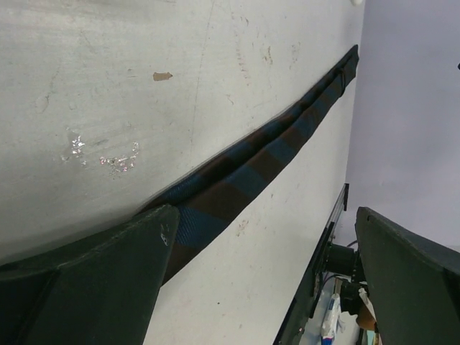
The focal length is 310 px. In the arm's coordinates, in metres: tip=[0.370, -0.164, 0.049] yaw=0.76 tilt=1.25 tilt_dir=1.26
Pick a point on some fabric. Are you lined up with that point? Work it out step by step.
Fabric: pixel (213, 194)
Spot straight below the gripper: (186, 196)
Error right in the image ≈ 0.019 m
Error up in the image ≈ -0.007 m
Image right, in the arm's axes = (cos(yaw), sin(yaw)) = (cos(0.76), sin(0.76)) = (0.725, 0.689)
Image up, in the arm's axes = (-sin(yaw), cos(yaw)) = (-0.689, 0.725)
Move = error right × image right + error up × image up = 0.019 × (0.725, 0.689) + (-0.007) × (-0.689, 0.725) = (0.019, 0.008) m
Goal = tip + move = (0.370, -0.164) + (0.019, 0.008) = (0.389, -0.156) m
Distance to move = √(0.019² + 0.008²) = 0.021 m
Lined up (within 0.02 m)? 0.021 ≥ 0.02, so no
